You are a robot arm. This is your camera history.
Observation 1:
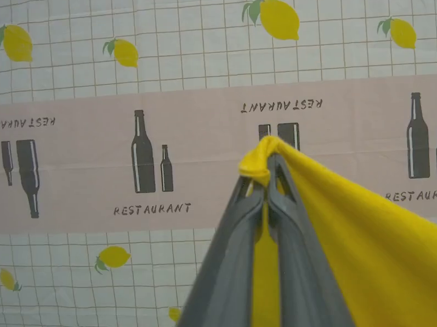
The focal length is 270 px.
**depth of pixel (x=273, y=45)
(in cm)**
55.1 cm from the camera.

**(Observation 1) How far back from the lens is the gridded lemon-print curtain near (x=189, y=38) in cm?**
The camera is 57.9 cm from the gridded lemon-print curtain near (x=189, y=38).

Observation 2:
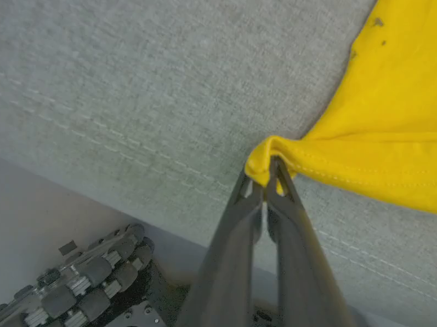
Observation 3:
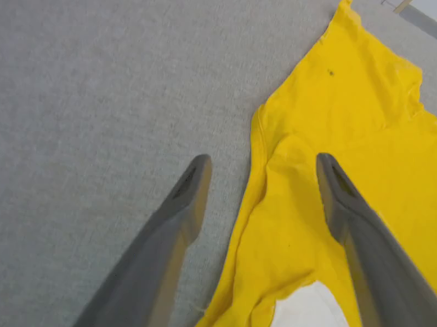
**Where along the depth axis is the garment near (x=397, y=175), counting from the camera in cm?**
That's 22.2 cm.

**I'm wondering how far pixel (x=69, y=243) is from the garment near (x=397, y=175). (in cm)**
My estimate is 25.2 cm.

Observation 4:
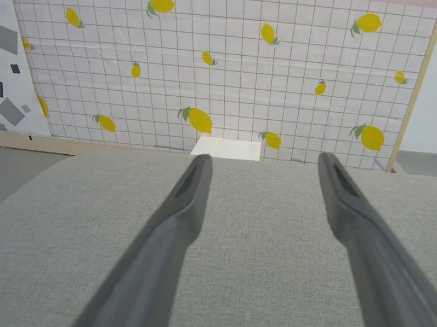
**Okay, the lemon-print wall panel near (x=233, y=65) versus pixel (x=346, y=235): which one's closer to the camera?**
Pixel (x=346, y=235), it seems.

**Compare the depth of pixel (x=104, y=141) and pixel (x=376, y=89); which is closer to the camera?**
Looks like pixel (x=376, y=89).

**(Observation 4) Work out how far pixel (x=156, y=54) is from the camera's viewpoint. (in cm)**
Close to 84.9 cm.

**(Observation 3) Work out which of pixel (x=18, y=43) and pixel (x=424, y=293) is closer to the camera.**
Pixel (x=424, y=293) is in front.

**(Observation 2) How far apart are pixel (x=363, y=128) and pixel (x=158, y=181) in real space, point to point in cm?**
Somewhere around 9.8 cm.

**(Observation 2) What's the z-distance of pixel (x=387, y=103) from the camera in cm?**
Its depth is about 11.4 cm.

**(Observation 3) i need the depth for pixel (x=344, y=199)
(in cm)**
7.8 cm, roughly.

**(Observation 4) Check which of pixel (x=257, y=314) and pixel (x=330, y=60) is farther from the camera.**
Farther: pixel (x=330, y=60)

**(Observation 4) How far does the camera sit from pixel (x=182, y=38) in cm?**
The camera is 80.5 cm from pixel (x=182, y=38).

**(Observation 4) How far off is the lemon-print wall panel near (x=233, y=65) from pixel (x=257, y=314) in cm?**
Around 74.2 cm, point to point.

